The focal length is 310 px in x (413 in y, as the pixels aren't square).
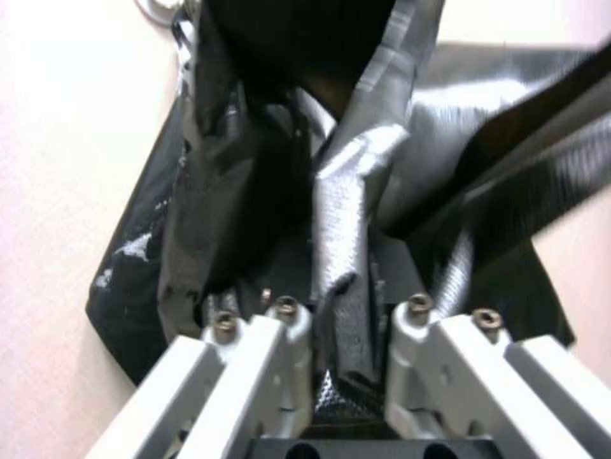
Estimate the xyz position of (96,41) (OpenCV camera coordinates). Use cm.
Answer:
(-14.1, -9.5, 20.5)

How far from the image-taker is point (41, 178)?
0.609 ft

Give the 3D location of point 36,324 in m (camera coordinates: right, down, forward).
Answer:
(-0.159, 0.042, 0.179)

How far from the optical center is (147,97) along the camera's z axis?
21.7 centimetres

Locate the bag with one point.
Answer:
[344,210]

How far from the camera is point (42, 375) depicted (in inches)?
7.02

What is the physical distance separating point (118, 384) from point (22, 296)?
0.066 metres

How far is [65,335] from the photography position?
0.184 meters

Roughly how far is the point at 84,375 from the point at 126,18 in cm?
18.1

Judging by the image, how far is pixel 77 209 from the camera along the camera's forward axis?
19.3 centimetres

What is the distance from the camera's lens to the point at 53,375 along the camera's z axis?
0.180 m

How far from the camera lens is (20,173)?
18.1cm

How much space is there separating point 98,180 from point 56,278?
5.1 centimetres

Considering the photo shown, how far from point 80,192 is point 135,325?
0.077 m

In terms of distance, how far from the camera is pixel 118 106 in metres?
0.208
